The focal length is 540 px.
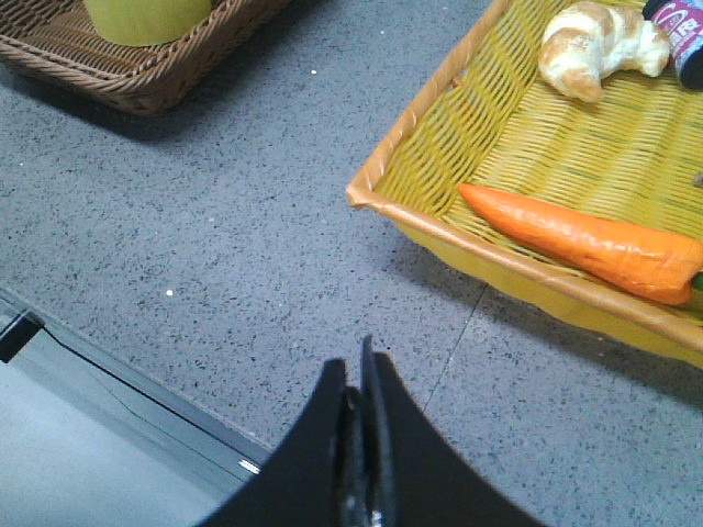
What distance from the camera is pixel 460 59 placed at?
1.262ft

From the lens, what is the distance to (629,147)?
1.327 feet

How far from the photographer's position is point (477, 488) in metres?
0.068

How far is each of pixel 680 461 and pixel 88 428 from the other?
1103mm

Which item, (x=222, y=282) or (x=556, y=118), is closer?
(x=222, y=282)

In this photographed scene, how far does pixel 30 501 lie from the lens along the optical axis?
1025 millimetres

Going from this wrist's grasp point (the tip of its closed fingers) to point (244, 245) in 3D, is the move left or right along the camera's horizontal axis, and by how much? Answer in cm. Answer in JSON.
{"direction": "left", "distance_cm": 7.4}

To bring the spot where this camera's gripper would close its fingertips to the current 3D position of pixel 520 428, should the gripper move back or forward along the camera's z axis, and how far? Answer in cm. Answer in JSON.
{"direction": "forward", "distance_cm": 17.8}

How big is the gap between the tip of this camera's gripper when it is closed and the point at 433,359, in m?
0.211

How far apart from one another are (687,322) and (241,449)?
23.5 cm

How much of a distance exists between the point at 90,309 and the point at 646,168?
39.2 centimetres

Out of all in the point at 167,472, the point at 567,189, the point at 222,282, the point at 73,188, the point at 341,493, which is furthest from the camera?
the point at 167,472

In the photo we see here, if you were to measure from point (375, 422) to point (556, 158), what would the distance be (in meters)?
0.356

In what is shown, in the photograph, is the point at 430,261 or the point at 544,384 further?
the point at 430,261

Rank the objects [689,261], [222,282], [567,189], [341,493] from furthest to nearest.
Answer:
[567,189], [222,282], [689,261], [341,493]

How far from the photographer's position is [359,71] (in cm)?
48.0

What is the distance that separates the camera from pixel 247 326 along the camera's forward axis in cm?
33.5

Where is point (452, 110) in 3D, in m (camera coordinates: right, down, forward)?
(0.071, -0.095, 0.369)

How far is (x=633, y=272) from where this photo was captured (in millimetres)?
296

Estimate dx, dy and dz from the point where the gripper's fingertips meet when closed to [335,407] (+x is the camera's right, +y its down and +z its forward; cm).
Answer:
(-0.5, -0.6, -2.7)

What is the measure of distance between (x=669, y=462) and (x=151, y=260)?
1.076 ft

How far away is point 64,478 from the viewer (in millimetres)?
1047

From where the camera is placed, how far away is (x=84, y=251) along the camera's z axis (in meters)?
0.373

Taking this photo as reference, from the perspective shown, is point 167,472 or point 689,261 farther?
point 167,472

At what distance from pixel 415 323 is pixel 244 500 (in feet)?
0.895

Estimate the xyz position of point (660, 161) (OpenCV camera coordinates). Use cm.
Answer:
(22.6, -6.4, 39.5)

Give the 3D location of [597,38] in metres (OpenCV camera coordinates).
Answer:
(0.187, -0.159, 0.410)
